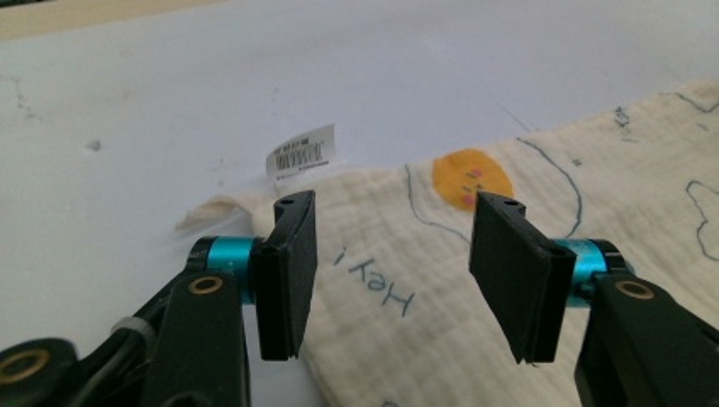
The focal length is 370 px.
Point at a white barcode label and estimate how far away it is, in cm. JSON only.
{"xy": [302, 153], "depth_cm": 16.7}
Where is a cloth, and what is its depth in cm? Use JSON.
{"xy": [594, 170], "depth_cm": 18.1}
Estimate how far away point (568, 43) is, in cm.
24.6
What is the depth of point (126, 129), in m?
0.165
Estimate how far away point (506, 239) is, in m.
0.087
